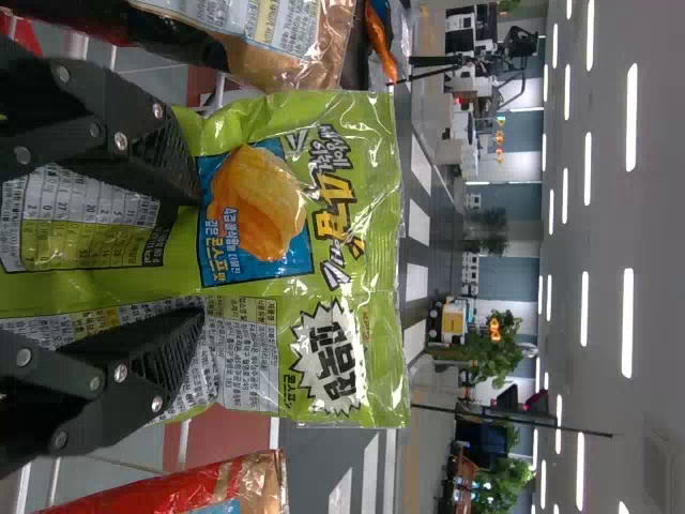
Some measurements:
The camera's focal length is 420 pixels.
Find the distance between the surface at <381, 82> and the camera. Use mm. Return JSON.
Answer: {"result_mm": 1408}
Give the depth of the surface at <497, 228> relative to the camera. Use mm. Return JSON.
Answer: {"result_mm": 7342}
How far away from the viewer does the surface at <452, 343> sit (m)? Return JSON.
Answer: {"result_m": 6.81}
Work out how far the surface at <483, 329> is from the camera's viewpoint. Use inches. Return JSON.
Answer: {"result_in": 276}
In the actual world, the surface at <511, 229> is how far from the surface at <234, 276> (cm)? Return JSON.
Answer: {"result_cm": 765}
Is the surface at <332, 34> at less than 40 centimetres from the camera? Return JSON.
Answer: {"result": true}
